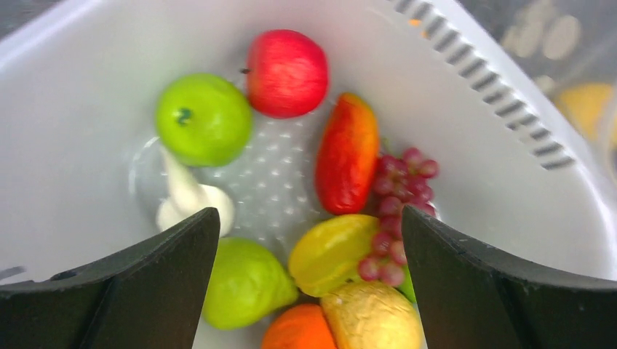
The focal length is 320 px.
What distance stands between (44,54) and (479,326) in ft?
0.74

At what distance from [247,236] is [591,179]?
0.26 meters

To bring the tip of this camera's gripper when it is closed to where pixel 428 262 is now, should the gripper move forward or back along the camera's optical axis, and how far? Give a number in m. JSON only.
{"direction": "back", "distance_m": 0.035}

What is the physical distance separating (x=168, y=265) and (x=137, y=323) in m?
0.02

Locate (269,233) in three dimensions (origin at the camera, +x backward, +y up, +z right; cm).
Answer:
(-30.1, -5.6, -4.2)

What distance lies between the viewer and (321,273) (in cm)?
25.7

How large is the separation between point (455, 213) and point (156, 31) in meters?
0.28

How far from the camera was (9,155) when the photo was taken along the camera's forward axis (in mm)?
169

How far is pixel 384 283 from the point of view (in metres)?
0.24

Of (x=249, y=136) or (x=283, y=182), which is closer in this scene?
(x=249, y=136)

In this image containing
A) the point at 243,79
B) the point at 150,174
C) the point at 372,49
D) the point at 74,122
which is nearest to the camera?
the point at 74,122

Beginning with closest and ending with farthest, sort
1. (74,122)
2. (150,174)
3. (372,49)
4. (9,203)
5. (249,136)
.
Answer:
(9,203)
(74,122)
(372,49)
(249,136)
(150,174)

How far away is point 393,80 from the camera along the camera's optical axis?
251mm

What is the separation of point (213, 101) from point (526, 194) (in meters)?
0.24

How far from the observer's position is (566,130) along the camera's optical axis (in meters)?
0.19

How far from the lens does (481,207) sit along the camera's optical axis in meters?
0.27

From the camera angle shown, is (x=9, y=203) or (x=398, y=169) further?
(x=398, y=169)

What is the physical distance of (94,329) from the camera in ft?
0.21

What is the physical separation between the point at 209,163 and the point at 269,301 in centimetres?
11.9

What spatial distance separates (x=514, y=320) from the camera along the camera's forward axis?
0.216ft

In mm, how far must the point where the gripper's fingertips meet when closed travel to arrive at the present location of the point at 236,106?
135

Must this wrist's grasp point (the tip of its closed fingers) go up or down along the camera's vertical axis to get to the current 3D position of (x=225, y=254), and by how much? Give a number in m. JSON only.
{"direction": "down", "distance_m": 0.042}

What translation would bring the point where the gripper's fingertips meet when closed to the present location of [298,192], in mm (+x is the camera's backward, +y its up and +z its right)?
(-160, 2, -13)

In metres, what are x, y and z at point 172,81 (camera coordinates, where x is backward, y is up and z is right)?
(-0.257, 0.078, -0.116)

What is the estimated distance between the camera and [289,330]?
24.3 centimetres

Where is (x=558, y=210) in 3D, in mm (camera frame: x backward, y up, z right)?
(-211, -24, 166)

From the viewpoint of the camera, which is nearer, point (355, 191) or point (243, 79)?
point (355, 191)
